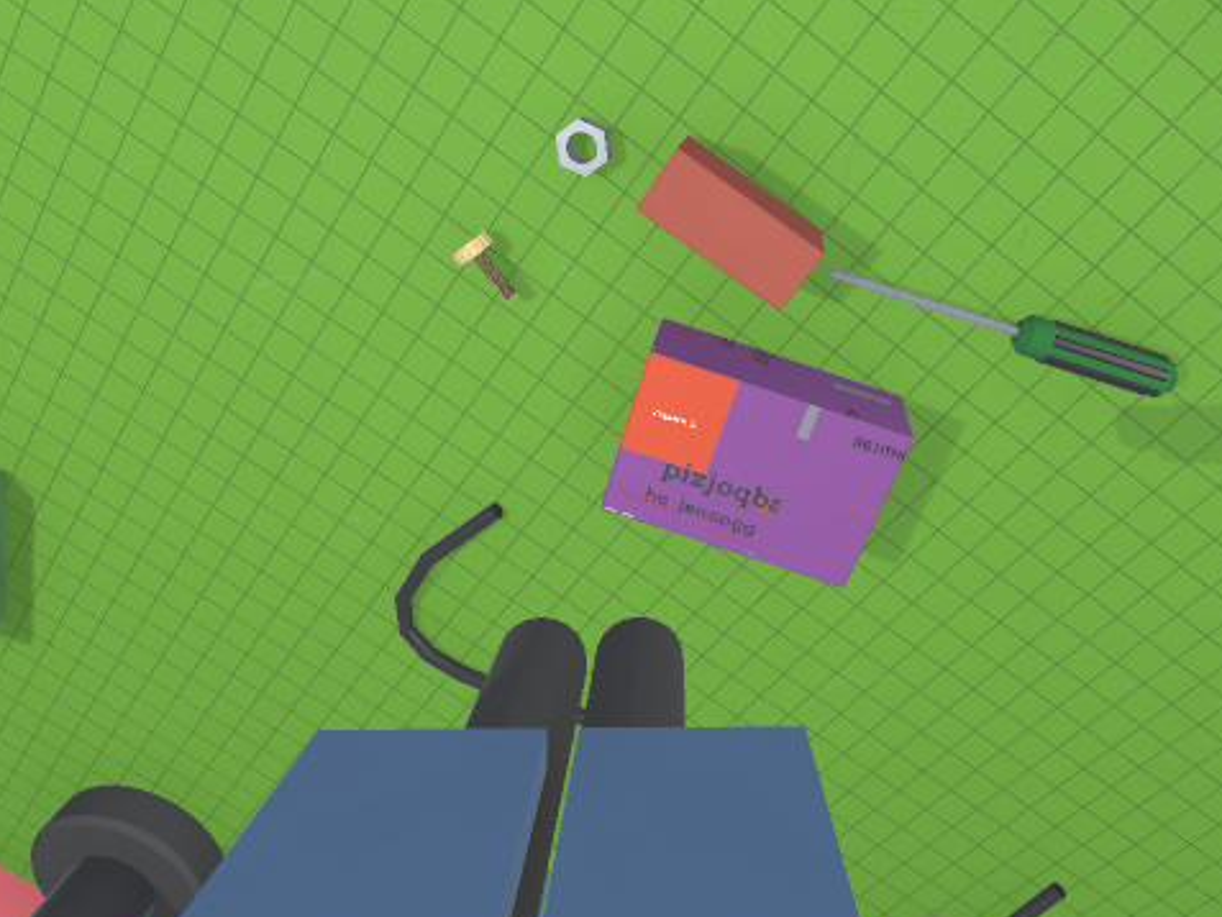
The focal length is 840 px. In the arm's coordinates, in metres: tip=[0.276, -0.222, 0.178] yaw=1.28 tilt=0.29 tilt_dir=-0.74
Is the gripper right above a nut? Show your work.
Nut: pixel (572, 157)
Spot straight below the gripper: (713, 260)
Offset right in the picture ≈ -0.046 m
Offset up in the picture ≈ 0.034 m
Picture right, in the arm's axes = (cos(yaw), sin(yaw)) = (cos(1.28), sin(1.28)) = (0.287, 0.958)
Picture up, in the arm's axes = (-sin(yaw), cos(yaw)) = (-0.958, 0.287)
Move = offset right × picture right + offset up × picture up = -0.046 × (0.287, 0.958) + 0.034 × (-0.958, 0.287) = (-0.046, -0.034) m
New position = tip + move = (0.276, -0.222) + (-0.046, -0.034) = (0.230, -0.256) m
Distance to move = √((-0.046)² + (-0.034)²) = 0.057 m
Lined up (within 0.02 m)? 0.057 ≥ 0.02, so no
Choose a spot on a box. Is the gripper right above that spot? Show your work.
Box: pixel (757, 454)
Spot straight below the gripper: (713, 260)
Offset right in the picture ≈ 0.019 m
Offset up in the picture ≈ -0.056 m
Picture right, in the arm's axes = (cos(yaw), sin(yaw)) = (cos(1.28), sin(1.28)) = (0.287, 0.958)
Picture up, in the arm's axes = (-sin(yaw), cos(yaw)) = (-0.958, 0.287)
Move = offset right × picture right + offset up × picture up = 0.019 × (0.287, 0.958) + (-0.056) × (-0.958, 0.287) = (0.059, 0.002) m
New position = tip + move = (0.276, -0.222) + (0.059, 0.002) = (0.335, -0.220) m
Distance to move = √(0.059² + 0.002²) = 0.059 m
Lined up (within 0.02 m)? 0.059 ≥ 0.02, so no
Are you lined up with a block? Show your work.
Block: pixel (733, 224)
Spot straight below the gripper: (713, 260)
Offset right in the picture ≈ 0.009 m
Offset up in the picture ≈ 0.019 m
Picture right, in the arm's axes = (cos(yaw), sin(yaw)) = (cos(1.28), sin(1.28)) = (0.287, 0.958)
Picture up, in the arm's axes = (-sin(yaw), cos(yaw)) = (-0.958, 0.287)
Move = offset right × picture right + offset up × picture up = 0.009 × (0.287, 0.958) + 0.019 × (-0.958, 0.287) = (-0.016, 0.014) m
New position = tip + move = (0.276, -0.222) + (-0.016, 0.014) = (0.260, -0.208) m
Distance to move = √((-0.016)² + 0.014²) = 0.021 m
Lined up (within 0.02 m)? 0.021 ≥ 0.02, so no
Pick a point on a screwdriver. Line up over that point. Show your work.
Screwdriver: pixel (1059, 344)
Spot straight below the gripper: (713, 260)
Offset right in the picture ≈ 0.114 m
Offset up in the picture ≈ -0.020 m
Picture right, in the arm's axes = (cos(yaw), sin(yaw)) = (cos(1.28), sin(1.28)) = (0.287, 0.958)
Picture up, in the arm's axes = (-sin(yaw), cos(yaw)) = (-0.958, 0.287)
Move = offset right × picture right + offset up × picture up = 0.114 × (0.287, 0.958) + (-0.020) × (-0.958, 0.287) = (0.052, 0.103) m
New position = tip + move = (0.276, -0.222) + (0.052, 0.103) = (0.328, -0.119) m
Distance to move = √(0.052² + 0.103²) = 0.115 m
Lined up before the move (within 0.02 m)? 0.115 ≥ 0.02, so no
